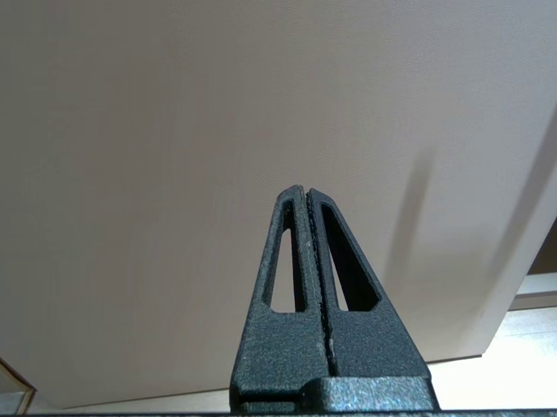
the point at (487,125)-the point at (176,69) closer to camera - The point at (176,69).
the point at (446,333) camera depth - 76.9 centimetres.
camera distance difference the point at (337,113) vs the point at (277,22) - 6.7 centimetres.
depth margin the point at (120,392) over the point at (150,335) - 13.5 centimetres.
